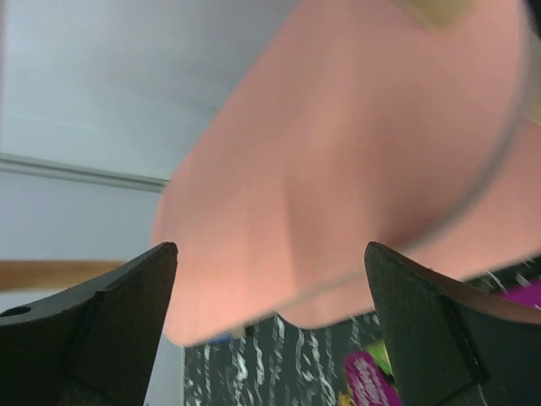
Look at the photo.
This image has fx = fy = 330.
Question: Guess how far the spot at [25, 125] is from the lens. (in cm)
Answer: about 54.1 cm

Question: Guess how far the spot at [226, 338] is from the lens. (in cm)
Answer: about 59.5 cm

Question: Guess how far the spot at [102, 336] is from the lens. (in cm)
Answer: about 8.5 cm

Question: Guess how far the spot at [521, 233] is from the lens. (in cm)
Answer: about 24.9 cm

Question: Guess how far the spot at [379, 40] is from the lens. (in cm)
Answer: about 16.3 cm

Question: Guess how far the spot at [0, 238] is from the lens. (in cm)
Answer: about 63.7 cm

